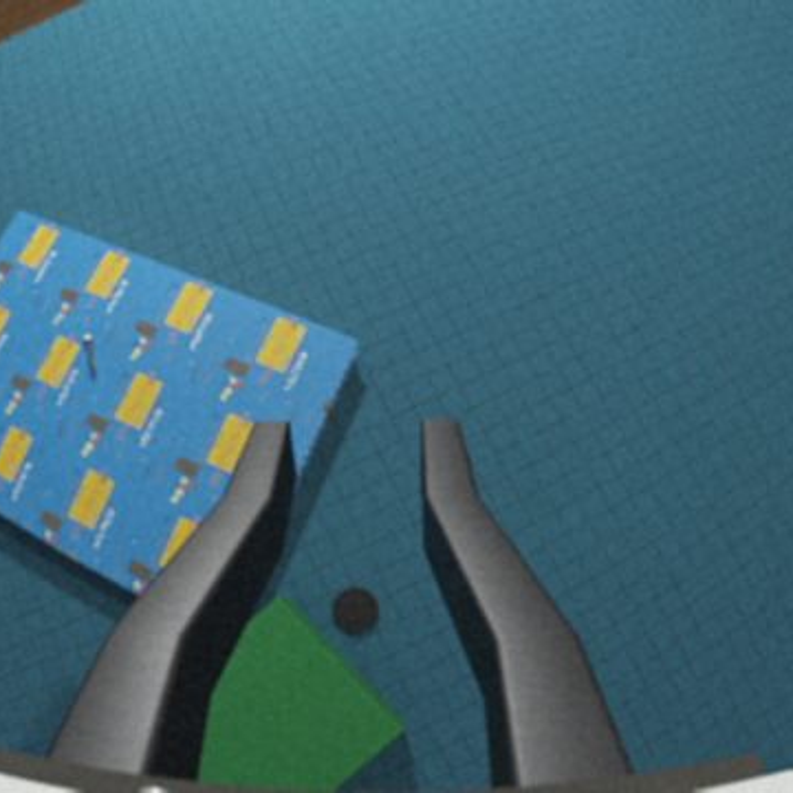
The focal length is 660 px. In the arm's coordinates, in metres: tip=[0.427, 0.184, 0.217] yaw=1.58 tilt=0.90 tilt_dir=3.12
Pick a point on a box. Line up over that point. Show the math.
Box: at (291, 710)
Spot straight below the gripper: (371, 532)
Gap right in the image ≈ -0.035 m
Gap up in the image ≈ -0.081 m
Image right, in the arm's axes = (cos(yaw), sin(yaw)) = (cos(1.58), sin(1.58)) = (-0.009, 1.000)
Image up, in the arm's axes = (-sin(yaw), cos(yaw)) = (-1.000, -0.009)
Move = gap right · image right + gap up · image up = -0.035 · (-0.009, 1.000) + (-0.081) · (-1.000, -0.009) = (0.081, -0.034) m
Goal = tip + move = (0.427, 0.184) + (0.081, -0.034) = (0.508, 0.150) m
Distance to move = √(0.081² + (-0.034)²) = 0.088 m
Lined up to begin with (within 0.02 m)? 0.088 ≥ 0.02, so no
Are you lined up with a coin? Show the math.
Coin: at (355, 609)
Spot straight below the gripper: (371, 532)
Gap right in the image ≈ -0.007 m
Gap up in the image ≈ -0.037 m
Image right, in the arm's axes = (cos(yaw), sin(yaw)) = (cos(1.58), sin(1.58)) = (-0.009, 1.000)
Image up, in the arm's axes = (-sin(yaw), cos(yaw)) = (-1.000, -0.009)
Move = gap right · image right + gap up · image up = -0.007 · (-0.009, 1.000) + (-0.037) · (-1.000, -0.009) = (0.037, -0.007) m
Goal = tip + move = (0.427, 0.184) + (0.037, -0.007) = (0.464, 0.177) m
Distance to move = √(0.037² + (-0.007)²) = 0.038 m
Lined up (within 0.02 m)? 0.038 ≥ 0.02, so no
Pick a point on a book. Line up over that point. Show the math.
Book: at (122, 421)
Spot straight below the gripper: (371, 532)
Gap right in the image ≈ -0.123 m
Gap up in the image ≈ 0.050 m
Image right, in the arm's axes = (cos(yaw), sin(yaw)) = (cos(1.58), sin(1.58)) = (-0.009, 1.000)
Image up, in the arm's axes = (-sin(yaw), cos(yaw)) = (-1.000, -0.009)
Move = gap right · image right + gap up · image up = -0.123 · (-0.009, 1.000) + 0.050 · (-1.000, -0.009) = (-0.049, -0.123) m
Goal = tip + move = (0.427, 0.184) + (-0.049, -0.123) = (0.378, 0.061) m
Distance to move = √((-0.049)² + (-0.123)²) = 0.132 m
Lined up to begin with (within 0.02 m)? 0.132 ≥ 0.02, so no
